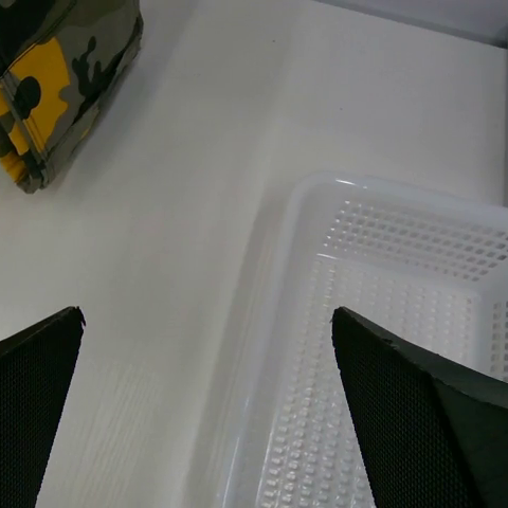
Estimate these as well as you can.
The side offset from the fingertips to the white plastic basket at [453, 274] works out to 254 mm to the right.
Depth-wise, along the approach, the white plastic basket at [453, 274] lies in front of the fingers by 181 mm.
